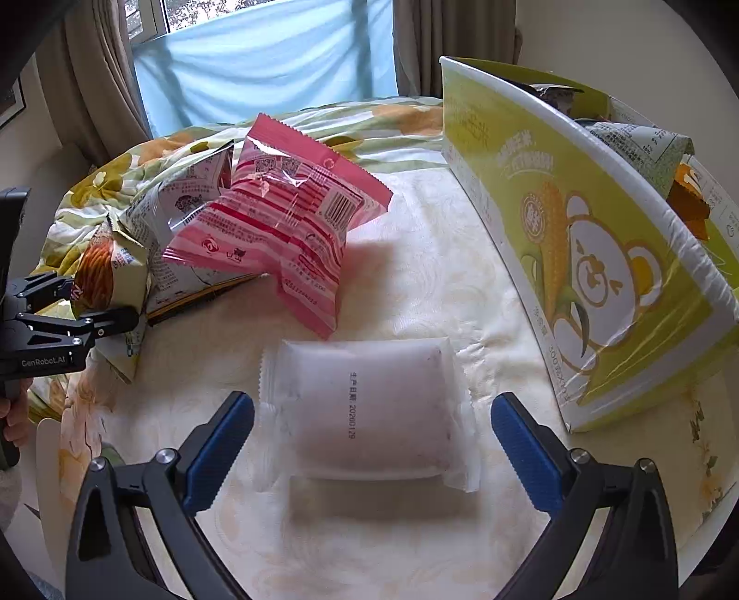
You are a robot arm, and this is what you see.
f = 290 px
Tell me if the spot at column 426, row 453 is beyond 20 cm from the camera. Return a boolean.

false

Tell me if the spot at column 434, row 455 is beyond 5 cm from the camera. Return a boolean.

true

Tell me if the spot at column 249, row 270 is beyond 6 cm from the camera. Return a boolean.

true

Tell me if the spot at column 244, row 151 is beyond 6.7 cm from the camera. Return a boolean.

true

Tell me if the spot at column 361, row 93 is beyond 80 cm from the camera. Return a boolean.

true

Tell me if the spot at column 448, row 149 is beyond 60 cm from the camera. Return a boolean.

false

